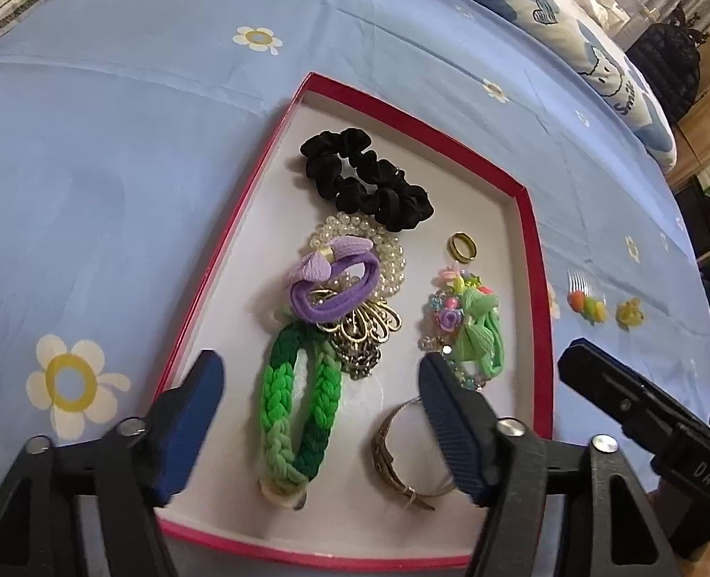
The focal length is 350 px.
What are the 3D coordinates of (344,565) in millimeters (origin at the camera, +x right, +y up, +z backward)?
(-1, -112, -110)

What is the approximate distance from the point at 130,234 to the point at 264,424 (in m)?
0.11

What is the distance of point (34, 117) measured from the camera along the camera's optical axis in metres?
0.14

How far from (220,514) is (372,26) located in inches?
18.54

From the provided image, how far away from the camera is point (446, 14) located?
46.6cm

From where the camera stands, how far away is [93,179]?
14.9 cm

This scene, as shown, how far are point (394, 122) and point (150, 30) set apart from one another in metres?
0.23

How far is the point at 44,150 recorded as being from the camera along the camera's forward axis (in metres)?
0.14

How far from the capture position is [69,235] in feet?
0.44

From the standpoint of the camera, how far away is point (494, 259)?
26.0 cm

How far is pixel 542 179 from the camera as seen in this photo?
1.159 feet

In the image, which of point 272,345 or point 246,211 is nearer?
point 272,345

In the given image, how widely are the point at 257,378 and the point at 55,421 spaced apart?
3.84 inches

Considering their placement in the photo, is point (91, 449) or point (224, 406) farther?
point (224, 406)

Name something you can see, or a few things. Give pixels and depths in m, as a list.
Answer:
- pale blue flowered bedsheet (109, 148): 0.160 m
- red-rimmed shallow cardboard tray (398, 119): 0.251 m

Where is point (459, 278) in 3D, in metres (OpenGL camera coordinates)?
(0.067, 0.006, -0.219)

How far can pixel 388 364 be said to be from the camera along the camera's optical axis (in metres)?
0.19

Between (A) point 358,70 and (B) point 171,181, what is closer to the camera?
(B) point 171,181
